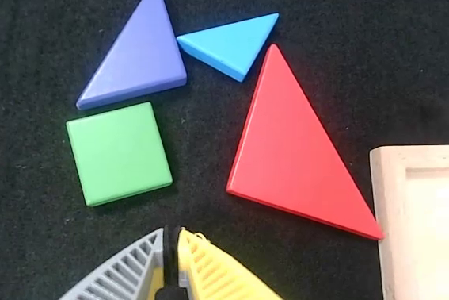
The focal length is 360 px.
**Question:** For my lab report, what is the width of the green square at (119, 153)? Answer in a sentence.
**Answer:** The width of the green square at (119, 153) is 3.8 cm.

**Question:** Say the depth of the blue triangle at (230, 48). Answer in a sentence.
**Answer:** The blue triangle at (230, 48) is at a depth of 16.7 cm.

